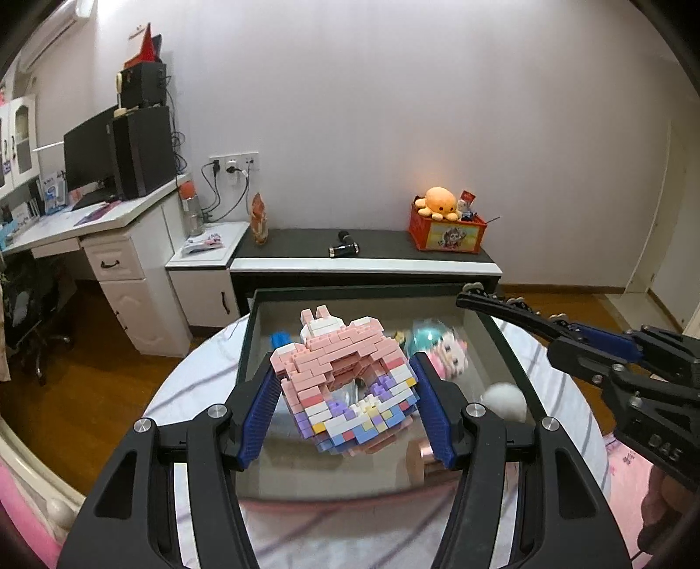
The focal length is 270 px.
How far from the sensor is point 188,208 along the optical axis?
1.070m

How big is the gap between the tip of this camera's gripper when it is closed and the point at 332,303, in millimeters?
205

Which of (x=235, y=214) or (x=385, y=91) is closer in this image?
(x=385, y=91)

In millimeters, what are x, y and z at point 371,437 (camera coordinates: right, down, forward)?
(10, 52, 85)

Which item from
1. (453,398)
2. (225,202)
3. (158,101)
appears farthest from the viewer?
(225,202)

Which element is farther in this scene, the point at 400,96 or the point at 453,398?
the point at 400,96

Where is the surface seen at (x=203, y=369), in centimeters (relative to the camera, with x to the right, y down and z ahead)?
(-16.6, 9.6, 28.0)

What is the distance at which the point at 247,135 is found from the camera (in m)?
1.027

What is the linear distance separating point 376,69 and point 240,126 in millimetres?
655

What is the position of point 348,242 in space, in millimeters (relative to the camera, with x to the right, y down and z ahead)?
(24, -195, 1145)

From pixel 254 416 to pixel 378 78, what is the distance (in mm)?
1272

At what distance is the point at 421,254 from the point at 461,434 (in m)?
1.147

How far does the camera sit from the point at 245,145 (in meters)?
1.055

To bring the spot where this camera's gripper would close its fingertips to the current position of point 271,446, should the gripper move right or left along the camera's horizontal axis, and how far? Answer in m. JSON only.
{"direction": "left", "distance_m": 0.067}

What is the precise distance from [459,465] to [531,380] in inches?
12.05

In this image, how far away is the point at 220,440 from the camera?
0.215 feet

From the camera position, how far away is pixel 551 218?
4.316 feet

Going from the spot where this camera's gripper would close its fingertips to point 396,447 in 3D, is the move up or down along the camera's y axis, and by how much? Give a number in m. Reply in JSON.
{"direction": "down", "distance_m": 0.116}

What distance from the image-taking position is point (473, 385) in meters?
0.277

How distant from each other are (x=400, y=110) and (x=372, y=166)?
0.309 m

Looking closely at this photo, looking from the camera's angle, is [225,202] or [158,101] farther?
[225,202]

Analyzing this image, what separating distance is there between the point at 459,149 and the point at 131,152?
4.784 feet

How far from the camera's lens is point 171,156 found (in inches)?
37.50

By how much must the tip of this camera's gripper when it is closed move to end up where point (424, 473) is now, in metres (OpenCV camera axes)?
(0.061, 0.105, 0.031)

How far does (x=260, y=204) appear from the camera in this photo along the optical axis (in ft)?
3.539

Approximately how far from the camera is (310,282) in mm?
1064

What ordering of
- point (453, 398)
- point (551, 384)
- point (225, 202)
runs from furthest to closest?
point (225, 202), point (551, 384), point (453, 398)
